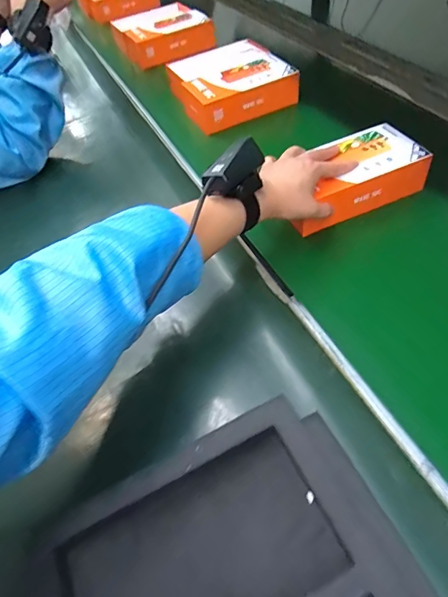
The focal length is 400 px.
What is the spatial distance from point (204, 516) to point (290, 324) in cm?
21.2

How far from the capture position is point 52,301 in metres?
0.269

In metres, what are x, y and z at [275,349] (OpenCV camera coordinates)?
(0.054, 0.054, 0.427)

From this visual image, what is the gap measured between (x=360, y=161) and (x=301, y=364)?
0.290 metres

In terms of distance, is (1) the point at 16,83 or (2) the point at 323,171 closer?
(2) the point at 323,171

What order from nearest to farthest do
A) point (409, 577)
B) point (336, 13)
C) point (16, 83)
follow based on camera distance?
1. point (409, 577)
2. point (16, 83)
3. point (336, 13)

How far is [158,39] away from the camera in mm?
880

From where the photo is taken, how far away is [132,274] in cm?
31.4

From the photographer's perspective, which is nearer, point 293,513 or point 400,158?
point 293,513

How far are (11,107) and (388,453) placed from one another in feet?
2.271

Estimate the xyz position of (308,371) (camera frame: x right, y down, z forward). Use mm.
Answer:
(84, 73, 402)

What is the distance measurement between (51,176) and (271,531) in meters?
0.644

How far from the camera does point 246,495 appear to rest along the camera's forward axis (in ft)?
0.999

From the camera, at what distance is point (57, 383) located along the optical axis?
250 mm

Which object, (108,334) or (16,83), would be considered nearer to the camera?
(108,334)

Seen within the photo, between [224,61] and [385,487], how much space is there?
2.442 feet

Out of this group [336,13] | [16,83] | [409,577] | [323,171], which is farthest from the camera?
[336,13]

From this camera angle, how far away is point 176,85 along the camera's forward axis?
0.748m

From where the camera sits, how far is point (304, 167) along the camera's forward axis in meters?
0.469

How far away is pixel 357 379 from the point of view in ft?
1.320

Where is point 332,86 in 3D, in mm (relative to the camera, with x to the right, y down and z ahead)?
(342, -671, 1277)

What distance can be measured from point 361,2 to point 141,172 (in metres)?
1.476

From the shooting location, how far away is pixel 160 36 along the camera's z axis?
881mm
